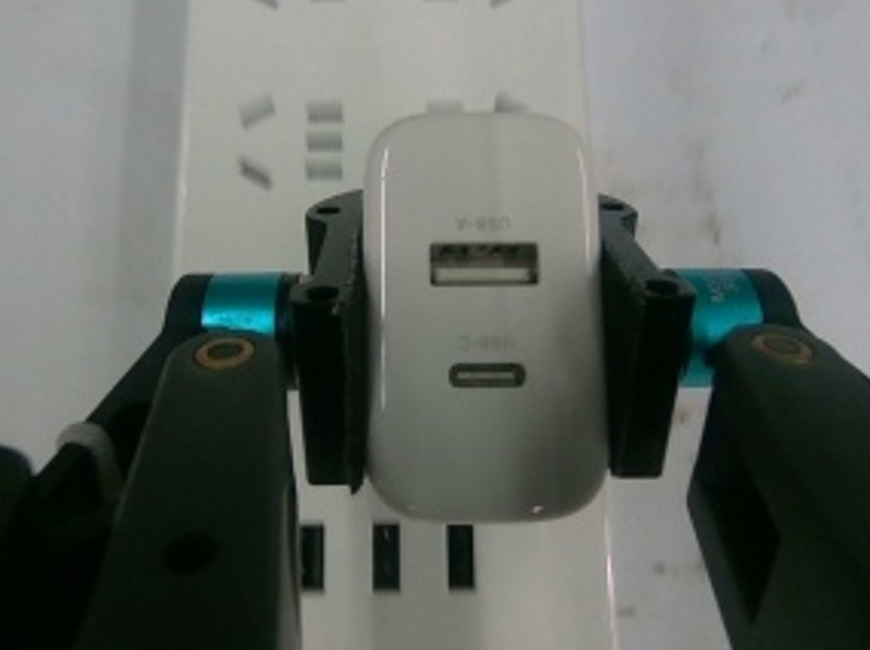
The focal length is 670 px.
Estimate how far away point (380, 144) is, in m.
0.098
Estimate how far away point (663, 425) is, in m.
0.089
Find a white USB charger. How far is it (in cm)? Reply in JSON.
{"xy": [483, 224], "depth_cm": 9.6}
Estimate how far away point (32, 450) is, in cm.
15.6
